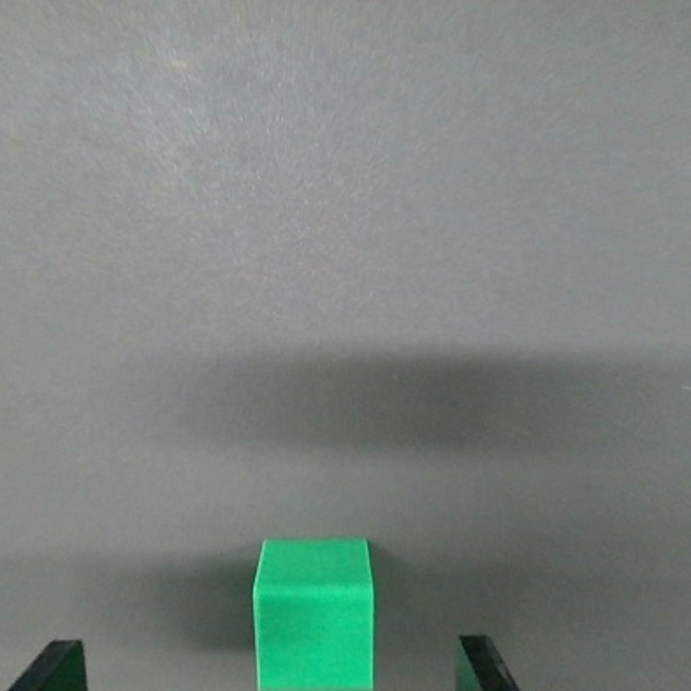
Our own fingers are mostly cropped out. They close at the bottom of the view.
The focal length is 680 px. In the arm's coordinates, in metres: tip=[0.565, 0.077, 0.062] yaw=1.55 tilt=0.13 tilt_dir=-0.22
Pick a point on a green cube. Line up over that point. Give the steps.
Green cube: at (313, 589)
Where the gripper would land: (282, 625)
Offset right in the picture ≈ 0.009 m
Offset up in the picture ≈ 0.011 m
Picture right, in the arm's axes = (cos(yaw), sin(yaw)) = (cos(1.55), sin(1.55)) = (0.021, 1.000)
Picture up, in the arm's axes = (-sin(yaw), cos(yaw)) = (-1.000, 0.021)
Move = offset right × picture right + offset up × picture up = 0.009 × (0.021, 1.000) + 0.011 × (-1.000, 0.021) = (-0.011, 0.009) m
New position = tip + move = (0.565, 0.077) + (-0.011, 0.009) = (0.554, 0.086) m
Length of the move = √((-0.011)² + 0.009²) = 0.014 m
Already lined up (within 0.02 m)? 0.014 < 0.02, so yes
